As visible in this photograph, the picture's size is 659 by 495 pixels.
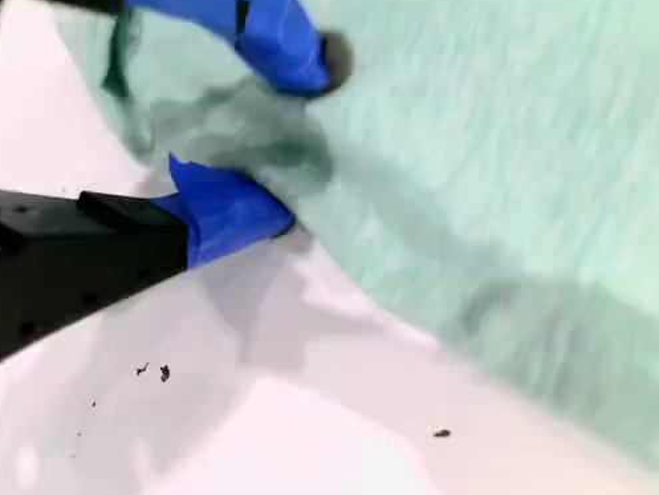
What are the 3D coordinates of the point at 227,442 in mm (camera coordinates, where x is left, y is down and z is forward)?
(25, 47, 128)

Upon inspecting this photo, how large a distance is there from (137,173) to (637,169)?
0.120 m

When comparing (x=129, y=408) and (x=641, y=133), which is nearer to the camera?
(x=641, y=133)

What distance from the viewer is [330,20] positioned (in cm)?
11.8

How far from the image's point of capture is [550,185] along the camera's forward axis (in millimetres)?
97

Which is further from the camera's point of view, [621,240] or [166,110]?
[166,110]

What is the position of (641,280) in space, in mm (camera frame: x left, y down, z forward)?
(-53, 6, 89)

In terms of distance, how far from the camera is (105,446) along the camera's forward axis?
14.4cm

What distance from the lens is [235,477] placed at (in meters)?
0.126

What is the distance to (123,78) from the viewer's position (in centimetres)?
13.9

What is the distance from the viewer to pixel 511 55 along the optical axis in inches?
4.00

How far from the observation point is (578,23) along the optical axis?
97 millimetres

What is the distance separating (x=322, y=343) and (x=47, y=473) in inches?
3.88

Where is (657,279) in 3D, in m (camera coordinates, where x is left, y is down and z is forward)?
(-0.055, 0.005, 0.088)

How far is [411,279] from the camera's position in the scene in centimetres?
10.6

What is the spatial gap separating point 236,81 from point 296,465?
0.298 feet

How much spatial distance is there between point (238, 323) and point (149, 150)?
5.1cm

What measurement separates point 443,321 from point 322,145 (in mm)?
45

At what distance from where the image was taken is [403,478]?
10.9 centimetres

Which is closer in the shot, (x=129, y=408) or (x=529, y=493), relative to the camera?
(x=529, y=493)

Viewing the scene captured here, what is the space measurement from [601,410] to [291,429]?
0.065 meters
